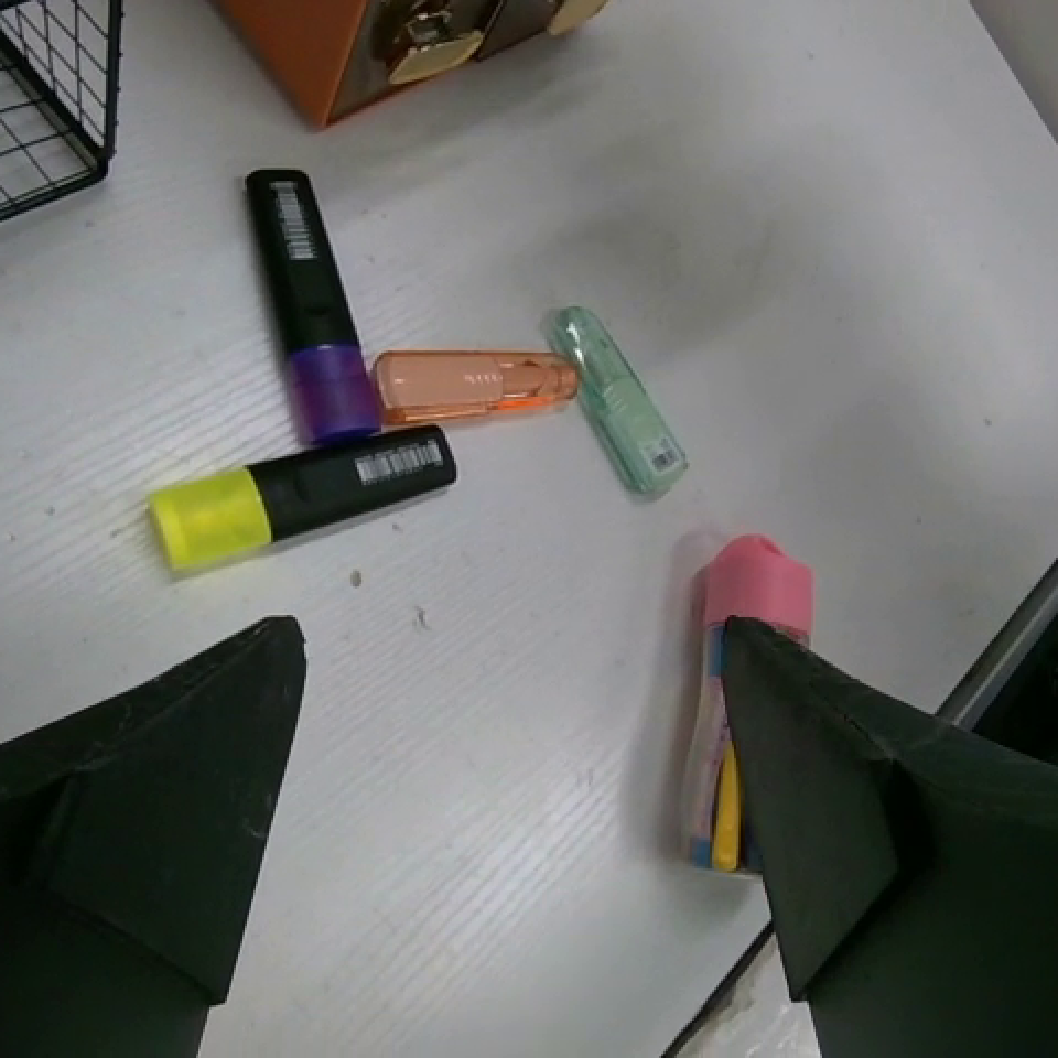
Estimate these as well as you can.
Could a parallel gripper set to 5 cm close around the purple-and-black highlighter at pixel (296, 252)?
Yes

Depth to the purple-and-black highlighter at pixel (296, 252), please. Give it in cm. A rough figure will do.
I'd estimate 31 cm.

